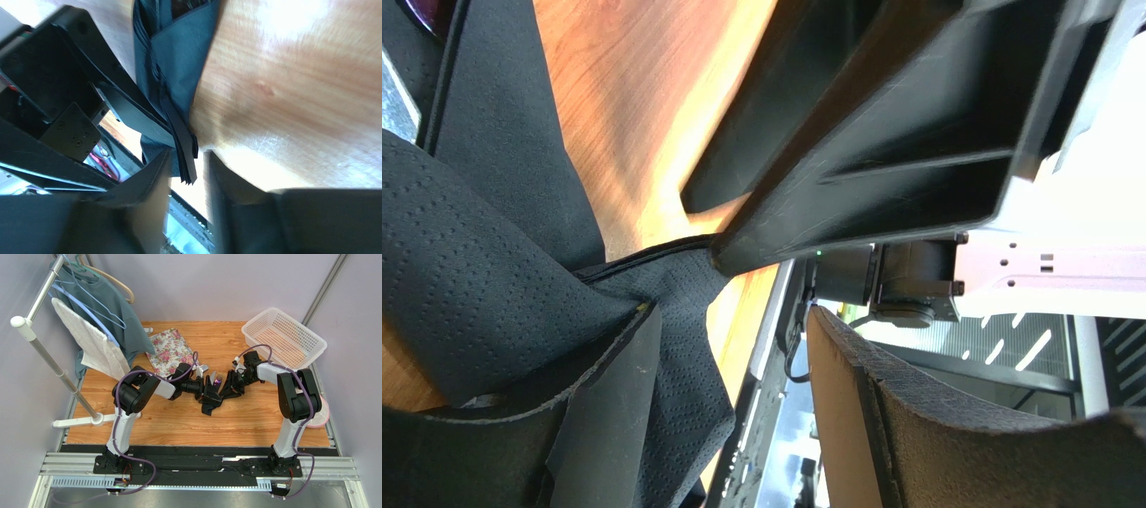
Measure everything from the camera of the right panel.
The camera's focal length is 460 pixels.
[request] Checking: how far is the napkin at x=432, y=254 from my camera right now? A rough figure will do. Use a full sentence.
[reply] Seen from the camera, the napkin at x=432, y=254 lies at a depth of 78 mm.
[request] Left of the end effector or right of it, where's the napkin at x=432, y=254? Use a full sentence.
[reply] With respect to the fingers, the napkin at x=432, y=254 is located on the left.
